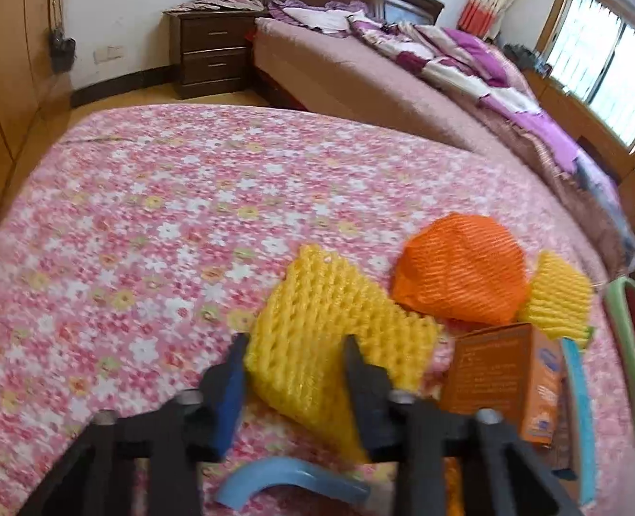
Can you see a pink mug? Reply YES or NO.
NO
Is an orange carton visible? Reply YES or NO.
YES
Can you measure pixel x=124, y=277 to pixel x=360, y=505? Give it in cm.
14.7 centimetres
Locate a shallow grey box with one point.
not found
